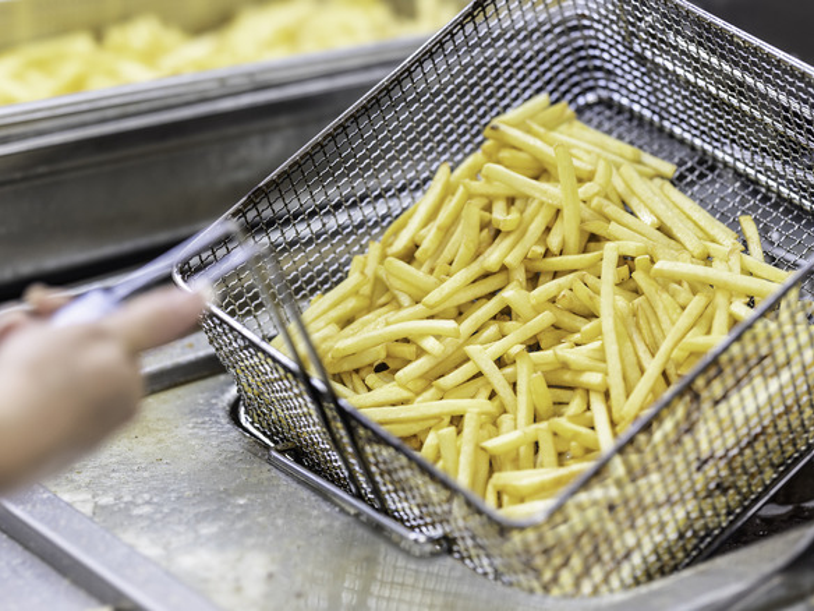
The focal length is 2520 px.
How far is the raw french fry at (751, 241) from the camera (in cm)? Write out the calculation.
Opposite edges: (745, 214), (759, 261)
Actual span ≈ 2.6 cm
Span in the image = sqrt((759 - 745)^2 + (261 - 214)^2) = 49 px
Depth = focal length * actual span / span in the image = 2520 * 2.6 / 49 = 133.7 cm
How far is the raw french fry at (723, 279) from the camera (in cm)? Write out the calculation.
Opposite edges: (653, 265), (774, 290)
Actual span ≈ 6.4 cm
Span in the image = sqrt((774 - 653)^2 + (290 - 265)^2) = 124 px
Depth = focal length * actual span / span in the image = 2520 * 6.4 / 124 = 130.1 cm
